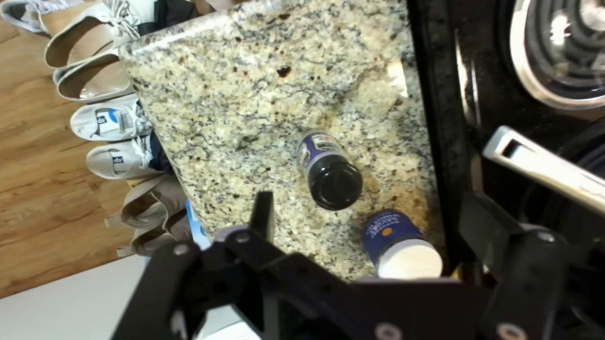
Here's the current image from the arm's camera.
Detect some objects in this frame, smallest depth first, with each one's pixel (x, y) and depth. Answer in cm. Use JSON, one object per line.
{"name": "silver pan handle", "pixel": [507, 147], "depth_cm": 22.4}
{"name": "spice bottle with black cap", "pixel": [334, 183], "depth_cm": 28.1}
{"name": "electric coil burner", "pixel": [557, 47], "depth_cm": 31.1}
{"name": "black stove", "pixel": [534, 68], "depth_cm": 31.5}
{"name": "blue jar with white lid", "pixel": [397, 249], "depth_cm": 35.5}
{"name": "white sneaker", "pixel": [107, 25], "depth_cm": 63.2}
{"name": "beige flat shoe", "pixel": [102, 77], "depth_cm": 68.0}
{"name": "white sneaker", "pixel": [122, 118], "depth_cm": 69.0}
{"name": "white sneaker", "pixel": [130, 159], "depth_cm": 73.9}

